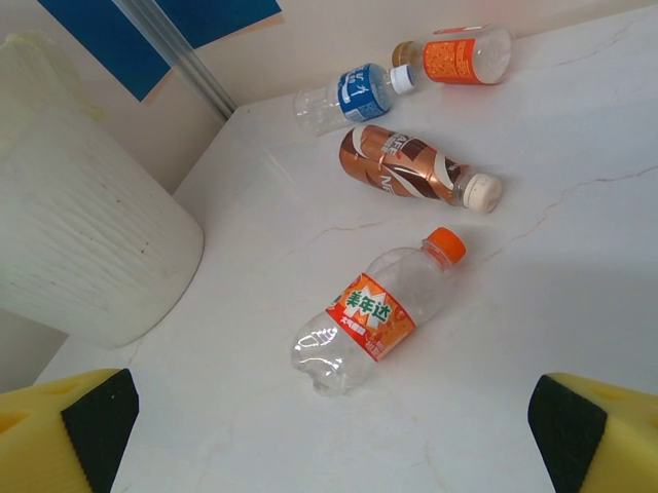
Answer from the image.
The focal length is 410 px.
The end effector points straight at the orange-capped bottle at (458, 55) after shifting 0.13 m to the right and 0.06 m up.
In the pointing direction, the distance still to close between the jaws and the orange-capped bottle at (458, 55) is 0.40 m.
